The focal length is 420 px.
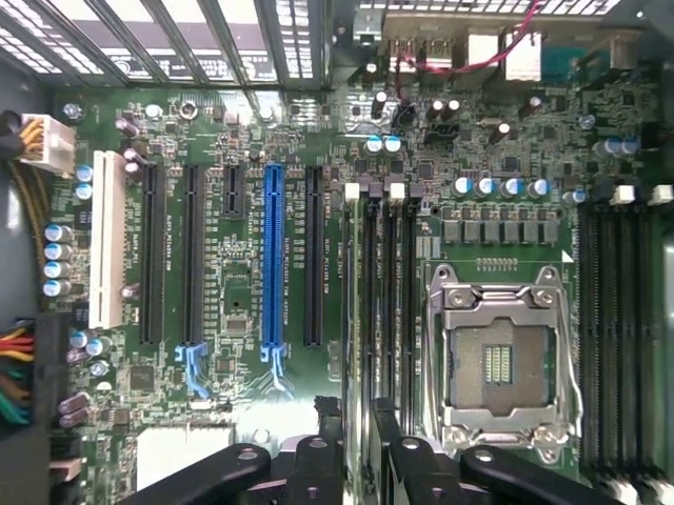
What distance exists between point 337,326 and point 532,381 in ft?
0.344

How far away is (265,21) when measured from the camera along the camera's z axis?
0.158 metres

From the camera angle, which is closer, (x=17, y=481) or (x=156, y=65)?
(x=17, y=481)

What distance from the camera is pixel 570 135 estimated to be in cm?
22.1

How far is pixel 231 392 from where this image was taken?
8.30 inches

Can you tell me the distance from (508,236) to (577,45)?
0.100 meters

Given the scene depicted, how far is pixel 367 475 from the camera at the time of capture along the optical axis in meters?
0.205

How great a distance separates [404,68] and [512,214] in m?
0.093

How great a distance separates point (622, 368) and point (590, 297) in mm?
40

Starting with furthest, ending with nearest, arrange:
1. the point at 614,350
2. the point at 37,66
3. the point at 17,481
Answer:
1. the point at 614,350
2. the point at 37,66
3. the point at 17,481

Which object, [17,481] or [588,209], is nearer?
[17,481]

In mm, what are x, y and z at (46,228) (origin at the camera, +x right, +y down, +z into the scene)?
(-143, -14, 202)

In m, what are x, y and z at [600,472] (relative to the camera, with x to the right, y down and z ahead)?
(0.134, 0.109, 0.208)

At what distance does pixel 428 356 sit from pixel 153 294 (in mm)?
143

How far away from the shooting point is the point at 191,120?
0.705ft

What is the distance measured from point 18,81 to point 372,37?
0.562ft

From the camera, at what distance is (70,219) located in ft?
0.691

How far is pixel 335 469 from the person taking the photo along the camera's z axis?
0.290 ft

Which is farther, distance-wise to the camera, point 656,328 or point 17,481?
point 656,328

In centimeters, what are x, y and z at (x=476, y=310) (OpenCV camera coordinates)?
(7.1, 2.7, 20.9)

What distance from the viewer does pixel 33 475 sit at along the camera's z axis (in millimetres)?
174

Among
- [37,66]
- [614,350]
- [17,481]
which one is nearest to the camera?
[17,481]

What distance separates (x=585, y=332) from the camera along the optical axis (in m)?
0.214
